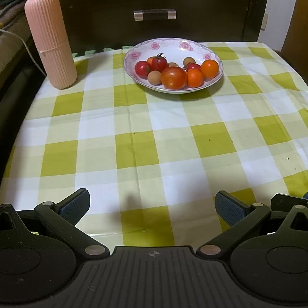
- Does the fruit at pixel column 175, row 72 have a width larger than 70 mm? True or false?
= False
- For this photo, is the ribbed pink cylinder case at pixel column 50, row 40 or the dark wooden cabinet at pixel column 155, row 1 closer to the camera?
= ribbed pink cylinder case
